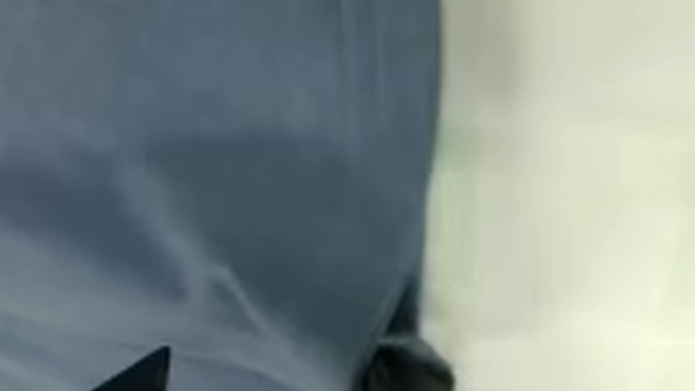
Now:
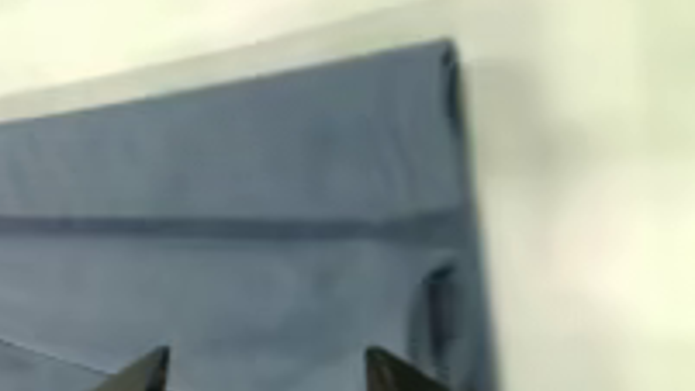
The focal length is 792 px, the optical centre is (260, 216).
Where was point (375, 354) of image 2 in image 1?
on the gripper
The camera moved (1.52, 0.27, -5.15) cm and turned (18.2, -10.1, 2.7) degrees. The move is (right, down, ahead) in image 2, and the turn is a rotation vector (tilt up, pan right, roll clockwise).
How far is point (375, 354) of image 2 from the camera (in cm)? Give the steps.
Match in image 1: it moves with the camera, so can't triangulate
Estimated depth ≈ 19.0 cm
